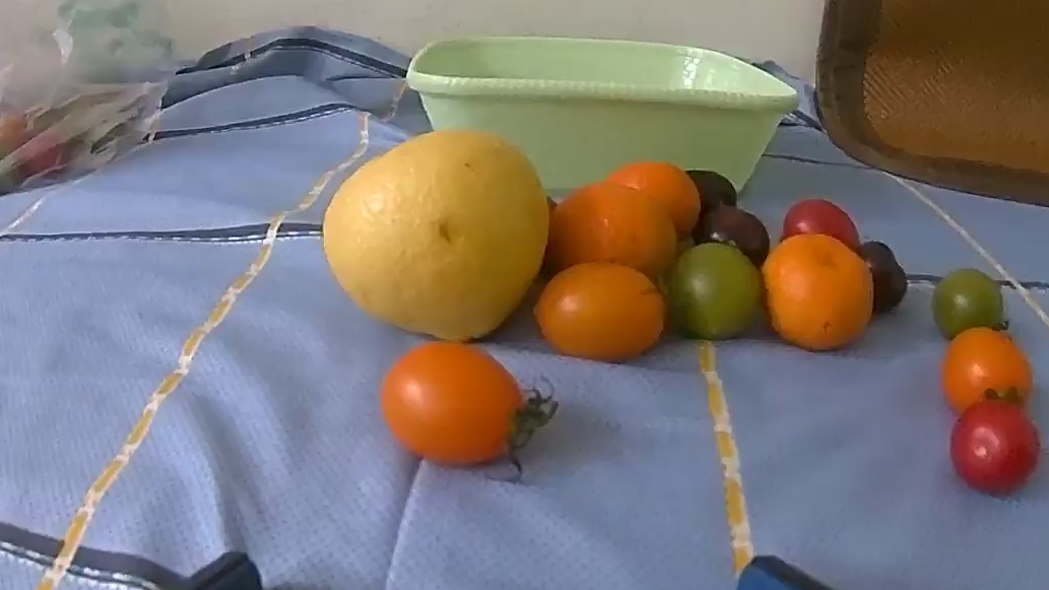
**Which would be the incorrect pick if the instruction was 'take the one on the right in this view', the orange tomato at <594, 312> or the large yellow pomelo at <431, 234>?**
the large yellow pomelo

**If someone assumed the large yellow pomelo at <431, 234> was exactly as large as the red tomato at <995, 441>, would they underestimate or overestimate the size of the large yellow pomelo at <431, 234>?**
underestimate

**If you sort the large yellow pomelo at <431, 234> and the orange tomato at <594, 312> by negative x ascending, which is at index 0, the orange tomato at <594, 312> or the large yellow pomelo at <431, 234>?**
the orange tomato

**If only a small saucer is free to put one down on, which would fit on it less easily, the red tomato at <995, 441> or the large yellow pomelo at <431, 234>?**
the large yellow pomelo

